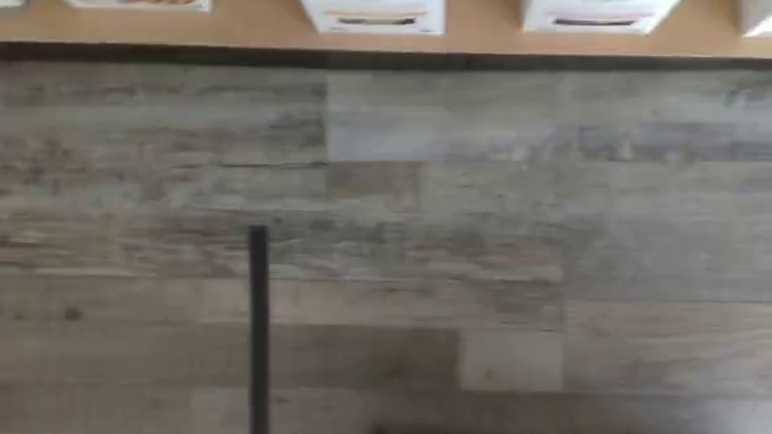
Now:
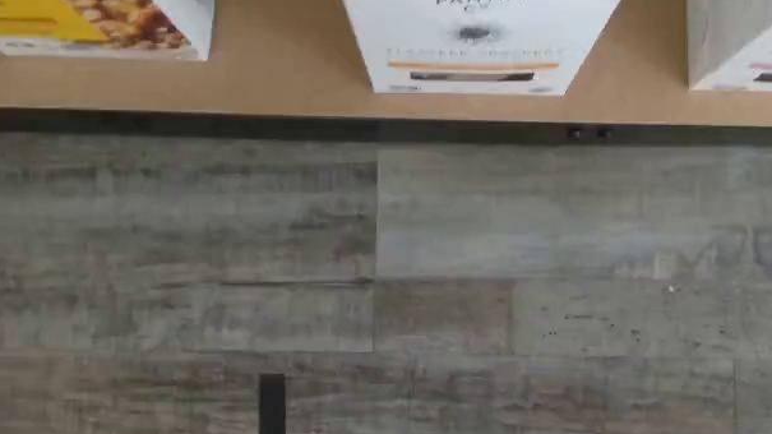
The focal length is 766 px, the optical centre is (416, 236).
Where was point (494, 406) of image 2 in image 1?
[407, 246]
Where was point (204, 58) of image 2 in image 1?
[208, 9]
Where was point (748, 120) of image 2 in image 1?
[562, 50]
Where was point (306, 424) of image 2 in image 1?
[281, 258]
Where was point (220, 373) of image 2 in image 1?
[222, 225]
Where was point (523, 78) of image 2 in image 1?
[409, 22]
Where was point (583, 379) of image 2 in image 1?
[465, 227]
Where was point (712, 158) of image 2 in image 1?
[554, 79]
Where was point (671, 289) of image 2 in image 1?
[524, 167]
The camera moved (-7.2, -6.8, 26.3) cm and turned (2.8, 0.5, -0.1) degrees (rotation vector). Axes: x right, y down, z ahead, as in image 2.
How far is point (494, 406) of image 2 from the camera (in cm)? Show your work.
Match in image 1: (407, 246)
Lens distortion: small
Corrected for the turn = (407, 246) rotated by (-2.8, -0.5, 0.1) degrees = (400, 283)
Shift in y = 283 − 406 = -123 px
Pixels from centre = 283 − 236 = 47 px
Depth = (focal length × move down − pixels from centre × move ahead) ÷ shift = (766 × (-6.8) − 47 × 26.3) ÷ (-123) = (-5208.8 − 1236.1) ÷ (-123) = -6444.9 ÷ (-123) = 52.4 cm
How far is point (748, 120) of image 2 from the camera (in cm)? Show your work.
Match in image 1: (562, 50)
Lens distortion: small
Corrected for the turn = (562, 50) rotated by (-2.8, -0.5, 0.1) degrees = (554, 90)
Shift in x = 554 − 748 = -194 px
Pixels from centre = 554 − 416 = 138 px
Depth = (focal length × move right − pixels from centre × move ahead) ÷ shift = (766 × (-7.2) − 138 × 26.3) ÷ (-194) = (-5515.2 − 3629.4) ÷ (-194) = -9144.6 ÷ (-194) = 47.1 cm
